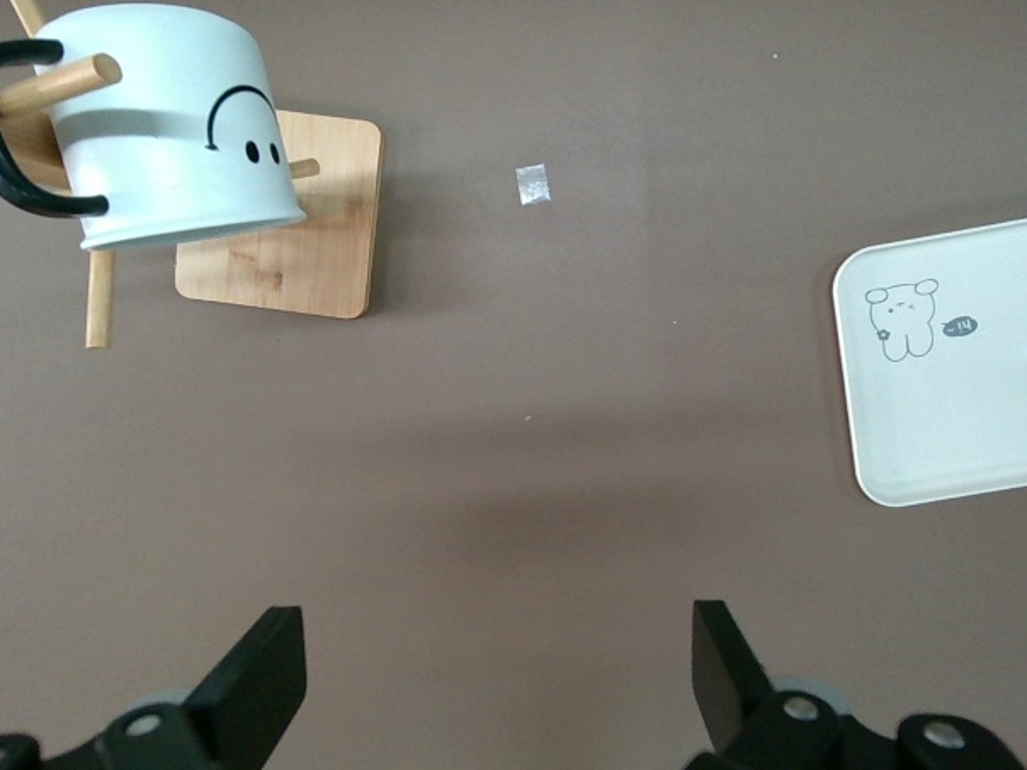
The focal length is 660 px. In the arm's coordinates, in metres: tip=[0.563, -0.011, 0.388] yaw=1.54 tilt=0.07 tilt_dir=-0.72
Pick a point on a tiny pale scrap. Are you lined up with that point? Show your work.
Tiny pale scrap: at (534, 184)
Where the gripper would land: (552, 378)
Error right in the image ≈ -0.012 m
Error up in the image ≈ 0.159 m
Image right, in the arm's axes = (cos(yaw), sin(yaw)) = (cos(1.54), sin(1.54)) = (0.031, 1.000)
Image up, in the arm's axes = (-sin(yaw), cos(yaw)) = (-1.000, 0.031)
Move = error right × image right + error up × image up = -0.012 × (0.031, 1.000) + 0.159 × (-1.000, 0.031) = (-0.159, -0.007) m
New position = tip + move = (0.563, -0.011) + (-0.159, -0.007) = (0.404, -0.018) m
Distance to move = √((-0.159)² + (-0.007)²) = 0.159 m
Lined up (within 0.02 m)? 0.159 ≥ 0.02, so no
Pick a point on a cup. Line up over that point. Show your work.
Cup: at (165, 123)
Where the gripper would land: (552, 378)
Error right in the image ≈ -0.133 m
Error up in the image ≈ 0.144 m
Image right, in the arm's axes = (cos(yaw), sin(yaw)) = (cos(1.54), sin(1.54)) = (0.031, 1.000)
Image up, in the arm's axes = (-sin(yaw), cos(yaw)) = (-1.000, 0.031)
Move = error right × image right + error up × image up = -0.133 × (0.031, 1.000) + 0.144 × (-1.000, 0.031) = (-0.148, -0.129) m
New position = tip + move = (0.563, -0.011) + (-0.148, -0.129) = (0.415, -0.140) m
Distance to move = √((-0.148)² + (-0.129)²) = 0.196 m
Lined up already (within 0.02 m)? 0.196 ≥ 0.02, so no
